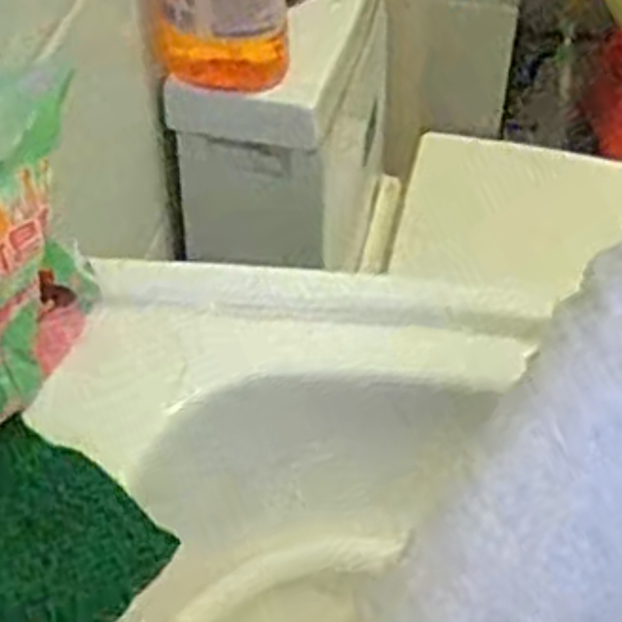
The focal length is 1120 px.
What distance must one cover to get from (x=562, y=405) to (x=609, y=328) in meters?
0.026

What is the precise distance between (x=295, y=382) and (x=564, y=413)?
0.926 feet

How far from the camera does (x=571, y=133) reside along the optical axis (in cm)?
224.0

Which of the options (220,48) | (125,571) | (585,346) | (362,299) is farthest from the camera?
(220,48)

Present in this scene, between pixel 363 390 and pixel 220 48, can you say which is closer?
pixel 363 390

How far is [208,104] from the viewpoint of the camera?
971mm

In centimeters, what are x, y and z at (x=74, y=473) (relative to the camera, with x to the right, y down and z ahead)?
(-11.0, 7.5, 52.7)

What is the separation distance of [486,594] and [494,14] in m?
1.809

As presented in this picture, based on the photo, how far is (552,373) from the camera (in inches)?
12.80

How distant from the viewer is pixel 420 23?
1899 millimetres

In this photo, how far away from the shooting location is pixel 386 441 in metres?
0.603

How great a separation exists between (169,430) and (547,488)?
0.949 ft

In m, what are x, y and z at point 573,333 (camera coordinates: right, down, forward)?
(0.076, 0.006, 0.325)

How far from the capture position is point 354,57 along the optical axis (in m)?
1.042

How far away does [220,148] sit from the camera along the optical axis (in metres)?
1.020

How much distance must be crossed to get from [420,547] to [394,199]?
42.18 inches

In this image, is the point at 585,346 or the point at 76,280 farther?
the point at 76,280

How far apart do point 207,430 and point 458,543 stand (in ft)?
0.905

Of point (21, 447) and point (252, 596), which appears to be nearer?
point (21, 447)

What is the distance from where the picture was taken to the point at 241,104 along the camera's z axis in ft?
3.173

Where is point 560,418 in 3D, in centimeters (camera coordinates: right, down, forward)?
(7.1, 3.0, 32.2)

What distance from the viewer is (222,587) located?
1.946 ft

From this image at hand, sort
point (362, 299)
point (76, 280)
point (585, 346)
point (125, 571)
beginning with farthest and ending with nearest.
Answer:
point (362, 299) > point (76, 280) > point (125, 571) > point (585, 346)
